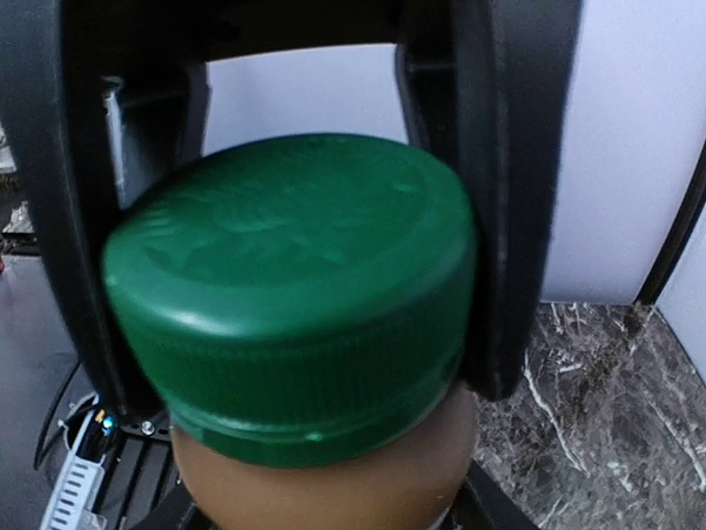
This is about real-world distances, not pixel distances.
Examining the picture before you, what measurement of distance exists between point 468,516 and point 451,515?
0.036 ft

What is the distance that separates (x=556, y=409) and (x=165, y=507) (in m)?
0.470

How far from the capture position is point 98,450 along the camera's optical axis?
33.2 centimetres

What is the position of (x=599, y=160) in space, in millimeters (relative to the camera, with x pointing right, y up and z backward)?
(352, 147, -487)

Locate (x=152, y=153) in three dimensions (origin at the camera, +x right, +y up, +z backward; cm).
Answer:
(-4.2, 2.4, -7.5)

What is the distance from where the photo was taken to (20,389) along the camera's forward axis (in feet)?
1.203

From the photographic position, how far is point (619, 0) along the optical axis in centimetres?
35.5

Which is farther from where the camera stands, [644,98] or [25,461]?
[644,98]

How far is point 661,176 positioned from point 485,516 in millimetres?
659

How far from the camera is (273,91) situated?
0.453 metres

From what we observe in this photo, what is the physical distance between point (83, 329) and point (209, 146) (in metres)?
0.503

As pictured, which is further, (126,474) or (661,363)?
(661,363)

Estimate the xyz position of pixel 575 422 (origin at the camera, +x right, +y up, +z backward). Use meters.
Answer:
(0.263, -0.184, -0.401)

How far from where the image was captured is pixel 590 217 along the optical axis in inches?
21.35

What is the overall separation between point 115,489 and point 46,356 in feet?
0.758

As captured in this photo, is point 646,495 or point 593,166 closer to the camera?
point 646,495

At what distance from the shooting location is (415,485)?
0.185 feet

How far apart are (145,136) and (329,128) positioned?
0.428 meters

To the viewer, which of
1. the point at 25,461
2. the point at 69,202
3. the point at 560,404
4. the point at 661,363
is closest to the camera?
the point at 69,202

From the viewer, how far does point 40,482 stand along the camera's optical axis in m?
0.284

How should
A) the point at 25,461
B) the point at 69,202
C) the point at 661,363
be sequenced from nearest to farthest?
the point at 69,202 < the point at 25,461 < the point at 661,363

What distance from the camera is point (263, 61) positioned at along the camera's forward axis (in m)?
0.429

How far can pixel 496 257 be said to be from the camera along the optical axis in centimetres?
5.1
